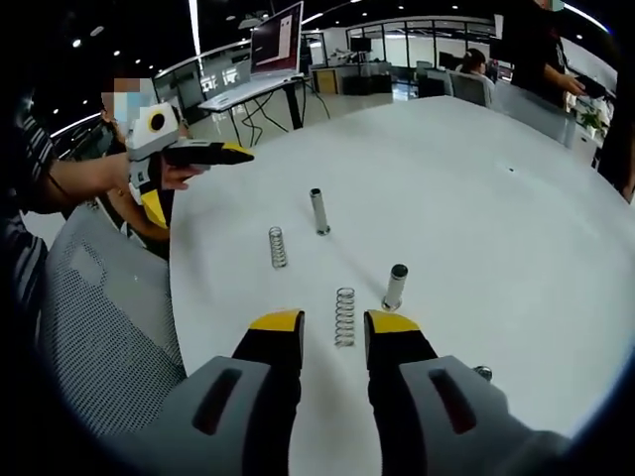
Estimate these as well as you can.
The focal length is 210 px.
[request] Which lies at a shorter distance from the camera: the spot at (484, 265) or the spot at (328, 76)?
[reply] spot at (484, 265)
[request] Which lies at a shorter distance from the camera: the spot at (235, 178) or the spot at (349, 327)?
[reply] spot at (349, 327)
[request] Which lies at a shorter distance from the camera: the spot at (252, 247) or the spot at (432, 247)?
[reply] spot at (432, 247)
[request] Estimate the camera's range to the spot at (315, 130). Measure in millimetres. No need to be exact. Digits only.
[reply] 549
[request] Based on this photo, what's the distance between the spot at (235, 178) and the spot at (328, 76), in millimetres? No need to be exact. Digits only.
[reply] 4665
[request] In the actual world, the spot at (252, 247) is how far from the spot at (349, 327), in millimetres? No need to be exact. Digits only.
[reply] 147
